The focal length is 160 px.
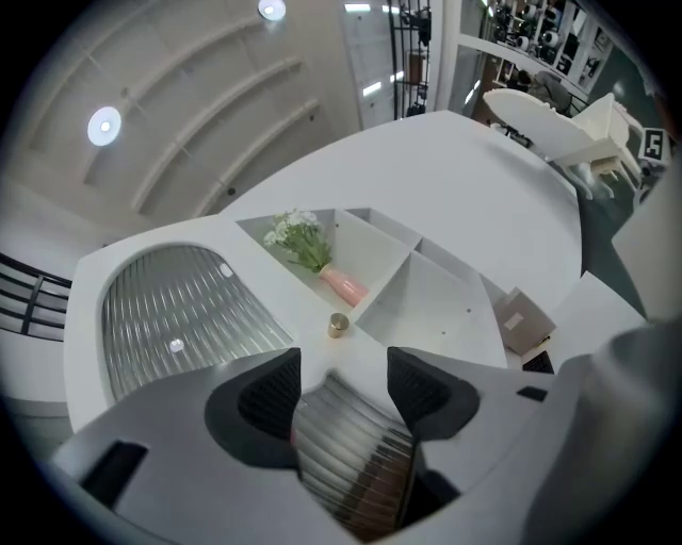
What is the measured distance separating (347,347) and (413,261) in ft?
1.371

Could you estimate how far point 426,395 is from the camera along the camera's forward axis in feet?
0.223

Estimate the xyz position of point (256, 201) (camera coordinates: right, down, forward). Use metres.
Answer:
(-0.805, -0.638, 1.329)

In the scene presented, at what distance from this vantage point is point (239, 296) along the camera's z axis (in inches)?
6.47

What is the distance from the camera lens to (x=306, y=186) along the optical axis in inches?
46.12

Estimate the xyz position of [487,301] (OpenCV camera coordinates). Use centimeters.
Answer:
(46.8, 10.4, 41.1)

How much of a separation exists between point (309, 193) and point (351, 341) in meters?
1.185

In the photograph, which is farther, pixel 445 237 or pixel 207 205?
pixel 207 205

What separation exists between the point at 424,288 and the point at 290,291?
1.515 ft

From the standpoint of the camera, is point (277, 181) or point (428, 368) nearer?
point (428, 368)

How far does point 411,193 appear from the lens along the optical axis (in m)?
0.868

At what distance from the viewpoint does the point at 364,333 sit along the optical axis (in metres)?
0.179

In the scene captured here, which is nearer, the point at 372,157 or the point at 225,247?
the point at 225,247

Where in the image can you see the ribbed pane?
[342,448]

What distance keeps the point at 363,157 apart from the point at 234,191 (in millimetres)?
3924

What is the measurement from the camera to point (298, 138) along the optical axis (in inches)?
149.13

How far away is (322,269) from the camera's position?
0.384 m

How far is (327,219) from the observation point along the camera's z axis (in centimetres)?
58.3
